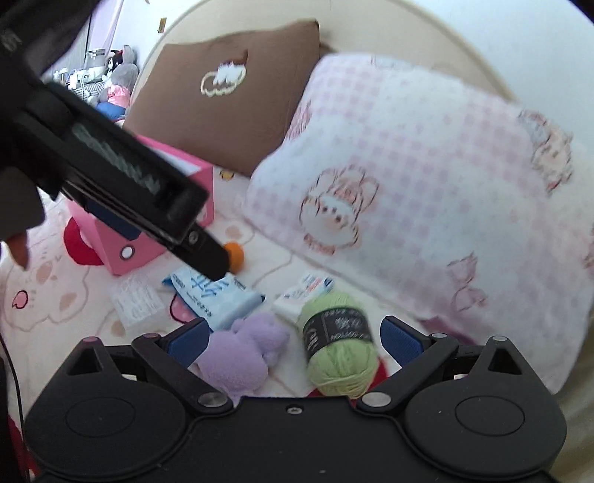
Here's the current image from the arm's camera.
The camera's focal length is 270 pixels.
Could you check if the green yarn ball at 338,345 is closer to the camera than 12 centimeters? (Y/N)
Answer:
N
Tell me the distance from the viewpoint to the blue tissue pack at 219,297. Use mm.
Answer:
335
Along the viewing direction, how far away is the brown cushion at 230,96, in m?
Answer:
0.511
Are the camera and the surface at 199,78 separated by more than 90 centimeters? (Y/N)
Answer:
N
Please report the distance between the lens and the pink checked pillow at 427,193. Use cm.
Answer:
34.7
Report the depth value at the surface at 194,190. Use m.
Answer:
0.080
